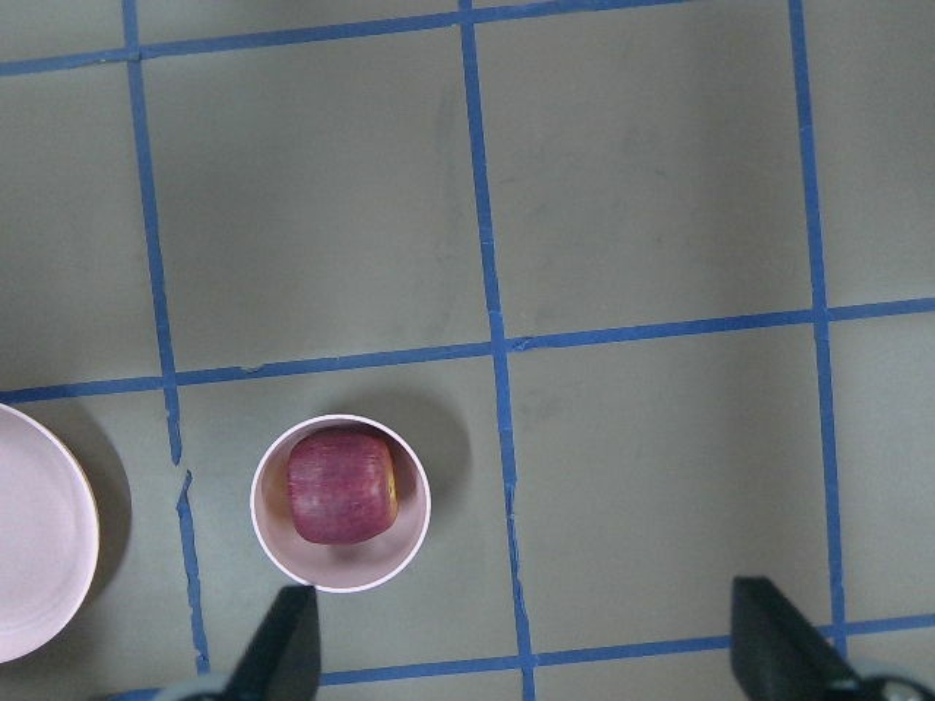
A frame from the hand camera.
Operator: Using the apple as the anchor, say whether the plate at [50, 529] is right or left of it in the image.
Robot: Left
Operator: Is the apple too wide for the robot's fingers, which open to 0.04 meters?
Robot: Yes
